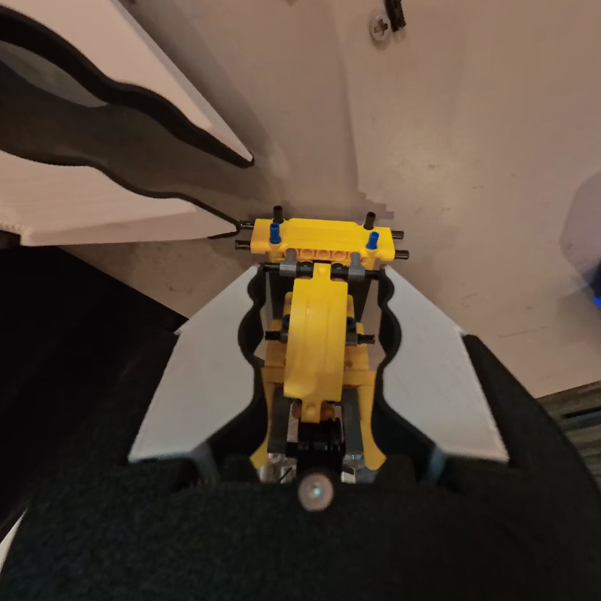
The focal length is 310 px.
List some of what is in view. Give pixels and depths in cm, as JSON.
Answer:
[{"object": "yellow crossbar", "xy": [322, 239], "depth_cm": 15.3}, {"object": "grey tabletop", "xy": [473, 130], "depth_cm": 13.6}, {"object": "yellow toy model", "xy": [316, 344], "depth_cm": 12.4}]

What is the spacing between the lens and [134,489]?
0.059 metres

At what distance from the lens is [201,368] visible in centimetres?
8.3

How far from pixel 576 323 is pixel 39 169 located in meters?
0.323

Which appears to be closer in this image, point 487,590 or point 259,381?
point 487,590

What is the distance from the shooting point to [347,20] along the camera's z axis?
11.4cm

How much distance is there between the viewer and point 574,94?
0.403ft

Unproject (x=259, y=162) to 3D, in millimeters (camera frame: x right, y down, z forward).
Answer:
(-19, -69, 155)

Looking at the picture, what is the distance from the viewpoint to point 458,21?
0.110 meters

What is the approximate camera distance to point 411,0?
0.354 ft

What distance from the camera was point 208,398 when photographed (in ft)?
0.248

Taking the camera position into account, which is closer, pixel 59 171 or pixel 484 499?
pixel 484 499

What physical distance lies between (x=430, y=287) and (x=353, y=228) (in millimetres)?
87

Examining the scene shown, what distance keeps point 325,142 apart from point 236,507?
146 mm

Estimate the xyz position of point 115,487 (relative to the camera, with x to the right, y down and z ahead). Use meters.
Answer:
(-0.033, 0.034, 0.059)

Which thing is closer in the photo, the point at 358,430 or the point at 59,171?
the point at 59,171

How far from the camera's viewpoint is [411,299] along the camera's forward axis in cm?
10.6

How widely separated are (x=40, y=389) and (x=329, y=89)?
0.813ft
